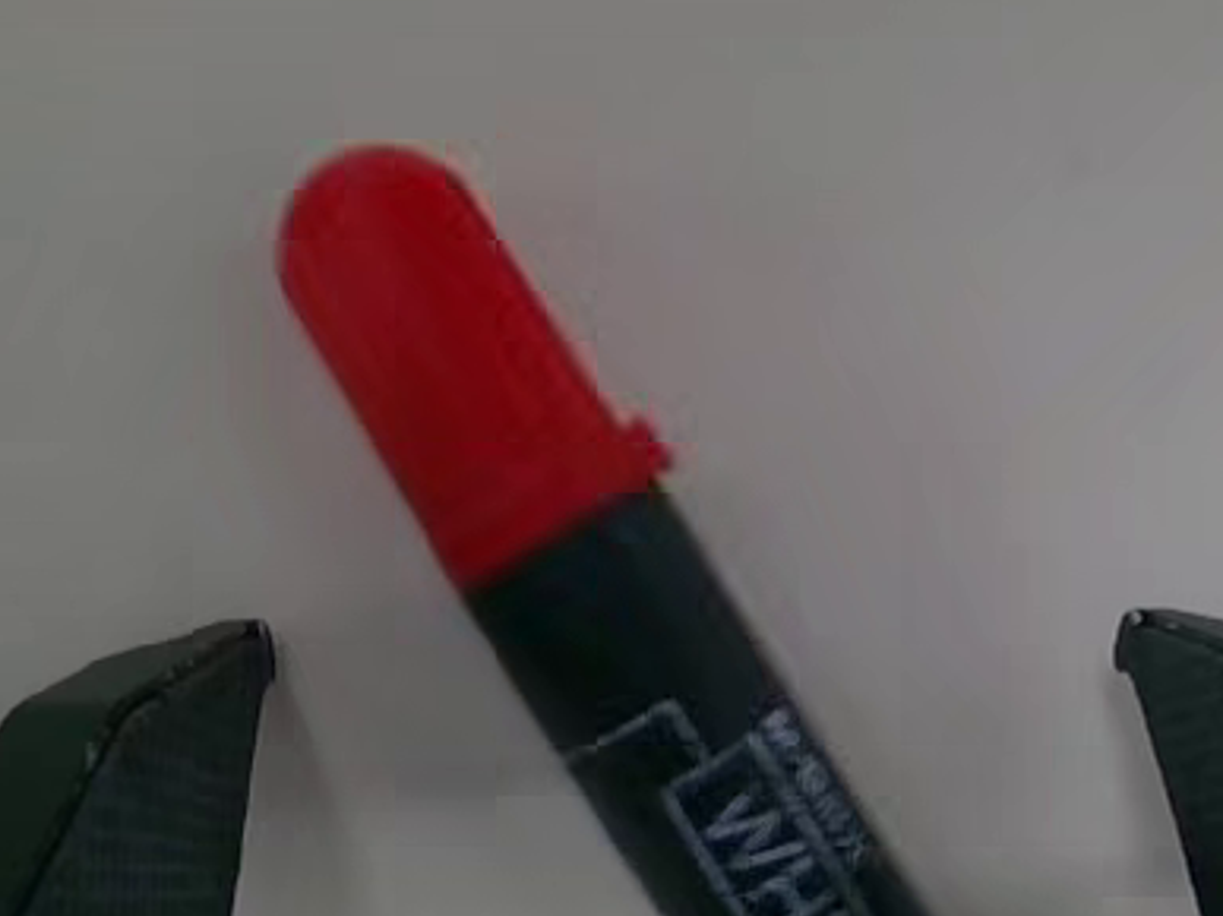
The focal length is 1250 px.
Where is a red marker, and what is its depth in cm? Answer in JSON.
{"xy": [614, 626], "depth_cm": 9.3}
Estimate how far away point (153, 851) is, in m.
0.076
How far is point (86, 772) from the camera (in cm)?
6.9
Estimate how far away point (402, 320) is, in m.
0.094
